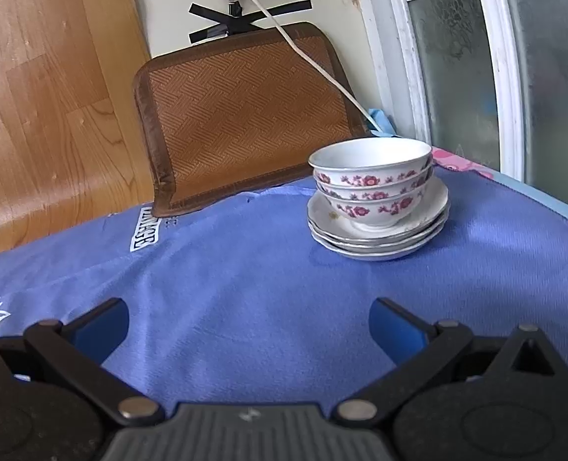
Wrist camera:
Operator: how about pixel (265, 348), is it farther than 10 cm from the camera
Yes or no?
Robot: yes
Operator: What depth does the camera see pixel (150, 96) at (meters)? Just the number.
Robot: 0.569
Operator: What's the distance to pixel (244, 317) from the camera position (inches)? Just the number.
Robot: 10.0
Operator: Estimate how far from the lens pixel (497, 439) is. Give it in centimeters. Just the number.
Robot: 4.6
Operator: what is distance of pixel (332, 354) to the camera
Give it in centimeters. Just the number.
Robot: 20.8
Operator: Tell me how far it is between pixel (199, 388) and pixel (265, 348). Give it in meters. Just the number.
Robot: 0.048
